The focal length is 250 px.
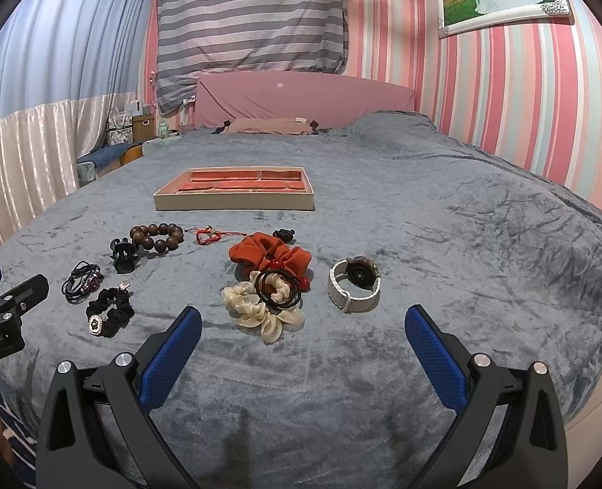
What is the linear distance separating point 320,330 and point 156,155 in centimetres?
113.2

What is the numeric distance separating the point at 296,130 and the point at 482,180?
147.9 cm

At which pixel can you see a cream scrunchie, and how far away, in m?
(258, 308), 0.219 m

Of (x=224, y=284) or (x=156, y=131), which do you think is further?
(x=156, y=131)

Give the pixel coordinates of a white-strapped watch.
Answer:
(355, 285)

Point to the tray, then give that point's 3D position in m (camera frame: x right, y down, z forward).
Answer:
[234, 203], at (-0.127, -0.078, 0.454)

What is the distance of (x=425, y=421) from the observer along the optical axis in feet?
0.47

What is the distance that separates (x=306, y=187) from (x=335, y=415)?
47.6 cm

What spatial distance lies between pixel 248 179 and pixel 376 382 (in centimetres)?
59.2

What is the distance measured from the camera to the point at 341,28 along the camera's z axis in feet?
4.84

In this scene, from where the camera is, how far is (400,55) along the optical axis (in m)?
1.67

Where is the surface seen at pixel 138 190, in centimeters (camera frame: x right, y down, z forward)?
(-44.8, -14.7, 56.1)

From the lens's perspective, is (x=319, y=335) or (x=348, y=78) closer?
(x=319, y=335)

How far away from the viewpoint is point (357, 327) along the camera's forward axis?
24.0 centimetres

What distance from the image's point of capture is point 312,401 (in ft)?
0.54

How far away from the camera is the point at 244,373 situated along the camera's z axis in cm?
18.1

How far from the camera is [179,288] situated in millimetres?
261

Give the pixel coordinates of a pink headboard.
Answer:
(301, 94)

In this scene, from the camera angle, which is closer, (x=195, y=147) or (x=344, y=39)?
(x=195, y=147)

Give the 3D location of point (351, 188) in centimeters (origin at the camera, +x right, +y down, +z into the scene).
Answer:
(13.4, -14.6, 62.8)

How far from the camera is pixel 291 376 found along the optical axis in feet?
0.60

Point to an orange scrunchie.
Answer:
(271, 255)
